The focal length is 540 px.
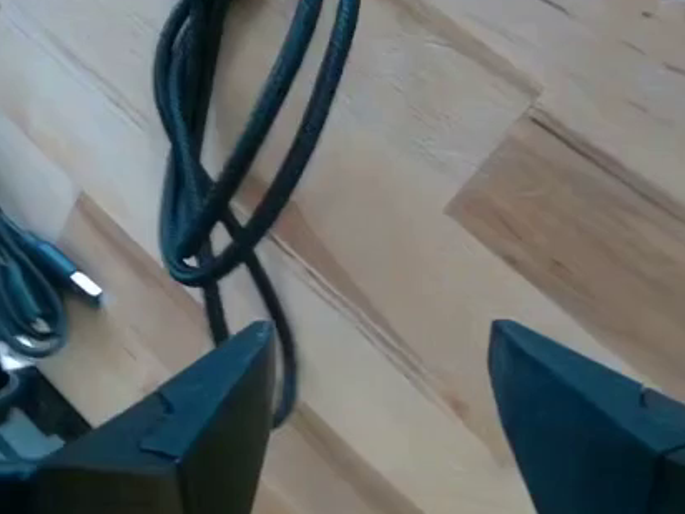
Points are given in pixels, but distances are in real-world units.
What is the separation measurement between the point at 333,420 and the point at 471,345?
2.42 inches

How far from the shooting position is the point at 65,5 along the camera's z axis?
204mm

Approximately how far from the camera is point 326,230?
0.184m

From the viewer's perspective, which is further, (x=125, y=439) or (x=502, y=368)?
(x=502, y=368)

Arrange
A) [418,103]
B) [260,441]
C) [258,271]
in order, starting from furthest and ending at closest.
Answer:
[258,271], [418,103], [260,441]

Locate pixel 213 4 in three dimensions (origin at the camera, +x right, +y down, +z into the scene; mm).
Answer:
(-41, -80, 169)

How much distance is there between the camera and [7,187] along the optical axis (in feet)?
0.787

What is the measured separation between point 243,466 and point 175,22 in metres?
0.149

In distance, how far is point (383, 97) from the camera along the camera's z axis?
166mm

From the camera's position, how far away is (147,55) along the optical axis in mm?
195

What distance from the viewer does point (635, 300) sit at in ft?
0.498

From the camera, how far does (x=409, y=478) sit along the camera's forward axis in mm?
193

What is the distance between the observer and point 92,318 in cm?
23.8

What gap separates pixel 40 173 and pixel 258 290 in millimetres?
116

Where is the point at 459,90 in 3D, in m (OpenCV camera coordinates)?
(0.034, -0.049, 0.157)

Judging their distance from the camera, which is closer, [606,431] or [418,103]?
[606,431]

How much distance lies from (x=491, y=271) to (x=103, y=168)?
0.156 m

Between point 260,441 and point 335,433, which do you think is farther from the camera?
point 335,433

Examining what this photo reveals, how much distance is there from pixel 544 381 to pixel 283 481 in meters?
0.160

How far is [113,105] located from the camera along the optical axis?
206 millimetres

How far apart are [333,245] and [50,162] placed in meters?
0.133

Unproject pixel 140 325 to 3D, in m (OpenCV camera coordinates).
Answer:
(-0.085, 0.029, 0.227)

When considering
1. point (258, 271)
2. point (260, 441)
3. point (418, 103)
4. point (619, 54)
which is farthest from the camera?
point (258, 271)
